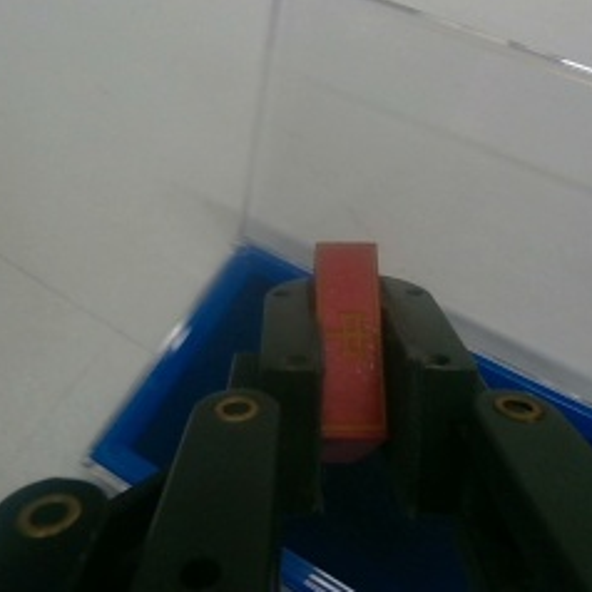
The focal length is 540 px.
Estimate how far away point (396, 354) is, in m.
0.084
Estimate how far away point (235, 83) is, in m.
0.244
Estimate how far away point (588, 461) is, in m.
0.061
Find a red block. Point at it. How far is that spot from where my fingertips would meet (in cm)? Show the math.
Where the fingertips would meet: pixel (337, 324), depth ≈ 11.2 cm
Red block: pixel (344, 262), depth ≈ 10.3 cm
Forward = object depth - fingertip depth = 10.3 - 11.2 = -0.9 cm
Right of the fingertips ≈ 0.1 cm
Down from the fingertips ≈ -1.2 cm
Distance = √(forward² + right² + down²) = √((-0.9)² + 0.1² + (-1.2)²) = 1.5 cm
